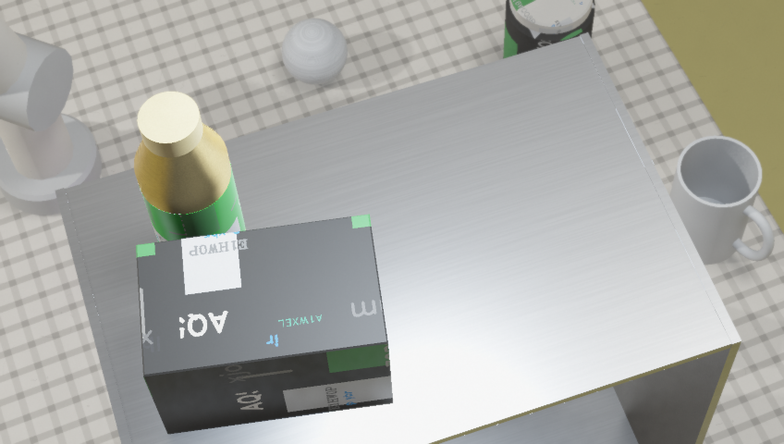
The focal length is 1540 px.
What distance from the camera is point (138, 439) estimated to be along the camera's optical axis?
2.629ft

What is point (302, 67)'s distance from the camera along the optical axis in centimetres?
152.9

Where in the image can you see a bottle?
(184, 171)

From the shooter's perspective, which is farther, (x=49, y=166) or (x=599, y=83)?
(x=49, y=166)

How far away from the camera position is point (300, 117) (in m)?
1.56

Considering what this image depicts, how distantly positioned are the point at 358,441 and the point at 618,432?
1.108ft

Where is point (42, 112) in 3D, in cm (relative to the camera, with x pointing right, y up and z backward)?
(-31.3, 9.8, -137.8)

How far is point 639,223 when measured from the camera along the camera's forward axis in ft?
2.81

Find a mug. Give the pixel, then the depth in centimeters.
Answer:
(719, 183), 146.1 centimeters

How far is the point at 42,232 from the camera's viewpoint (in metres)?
1.50

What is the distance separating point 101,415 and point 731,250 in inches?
23.82

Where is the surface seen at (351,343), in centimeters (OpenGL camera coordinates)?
(-1.9, -5.9, -74.2)

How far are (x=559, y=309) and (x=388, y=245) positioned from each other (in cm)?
10.1

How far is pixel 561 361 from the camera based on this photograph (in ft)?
2.67

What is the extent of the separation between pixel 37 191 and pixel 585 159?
0.75m

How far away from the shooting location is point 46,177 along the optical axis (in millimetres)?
1486

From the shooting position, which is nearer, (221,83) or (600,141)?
(600,141)

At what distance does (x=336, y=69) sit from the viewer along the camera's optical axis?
1541 mm

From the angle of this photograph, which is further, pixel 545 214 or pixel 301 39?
pixel 301 39
